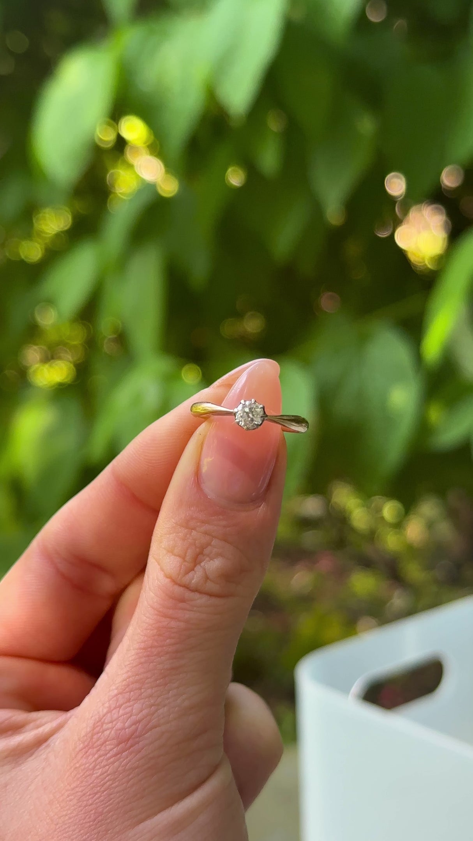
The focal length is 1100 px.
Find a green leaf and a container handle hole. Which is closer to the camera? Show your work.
Green leaf: at (366, 401), depth ≈ 68.3 cm
Container handle hole: at (405, 684), depth ≈ 89.2 cm
Comparison: 68.3 < 89.2
Closer: green leaf
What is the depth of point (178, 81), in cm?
62.9
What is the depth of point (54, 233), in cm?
93.0
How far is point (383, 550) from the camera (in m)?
1.037
